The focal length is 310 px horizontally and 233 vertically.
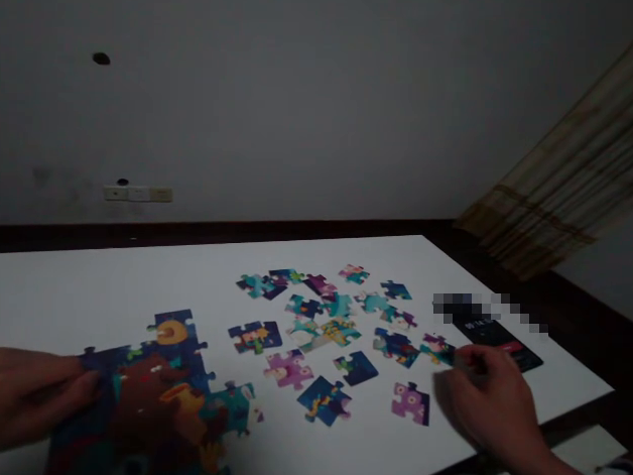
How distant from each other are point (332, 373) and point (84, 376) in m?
0.258

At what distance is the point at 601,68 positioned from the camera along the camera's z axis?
1.546 meters

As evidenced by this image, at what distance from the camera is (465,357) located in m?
0.420

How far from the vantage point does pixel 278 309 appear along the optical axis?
17.77 inches

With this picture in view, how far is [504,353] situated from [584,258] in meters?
1.791

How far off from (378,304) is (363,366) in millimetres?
136

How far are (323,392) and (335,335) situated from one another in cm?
9.3

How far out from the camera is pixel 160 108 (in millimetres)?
1244

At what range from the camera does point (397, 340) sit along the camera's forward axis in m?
0.454

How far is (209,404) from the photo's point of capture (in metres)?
0.315

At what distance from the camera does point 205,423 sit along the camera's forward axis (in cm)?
29.9

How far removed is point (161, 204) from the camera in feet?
4.336

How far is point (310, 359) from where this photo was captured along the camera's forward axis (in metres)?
0.392

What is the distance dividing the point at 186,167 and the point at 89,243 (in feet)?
1.913

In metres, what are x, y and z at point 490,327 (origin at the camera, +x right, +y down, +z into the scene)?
(0.276, 0.190, 0.525)

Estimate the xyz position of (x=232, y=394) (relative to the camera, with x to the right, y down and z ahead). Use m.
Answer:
(-0.091, 0.220, 0.330)

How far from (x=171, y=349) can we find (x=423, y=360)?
32.7 centimetres

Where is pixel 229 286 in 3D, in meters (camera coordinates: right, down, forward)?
(-0.133, 0.098, 0.465)
